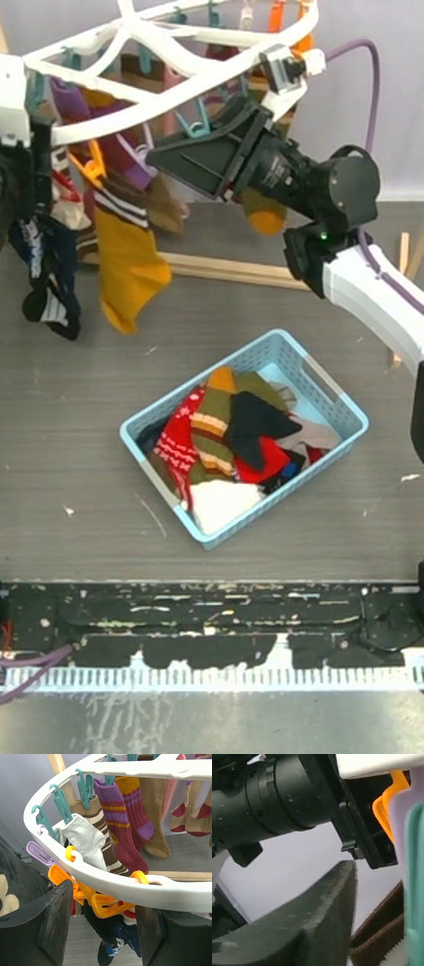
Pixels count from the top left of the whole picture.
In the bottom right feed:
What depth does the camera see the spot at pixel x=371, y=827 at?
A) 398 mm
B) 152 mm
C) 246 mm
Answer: C)
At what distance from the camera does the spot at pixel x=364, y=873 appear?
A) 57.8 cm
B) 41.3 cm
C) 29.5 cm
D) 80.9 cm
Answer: D)
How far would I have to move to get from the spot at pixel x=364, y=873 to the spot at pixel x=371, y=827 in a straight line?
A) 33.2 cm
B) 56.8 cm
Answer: B)
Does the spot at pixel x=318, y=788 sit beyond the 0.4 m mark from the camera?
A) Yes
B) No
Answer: B)
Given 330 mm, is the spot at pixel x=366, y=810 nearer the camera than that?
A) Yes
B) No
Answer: A)
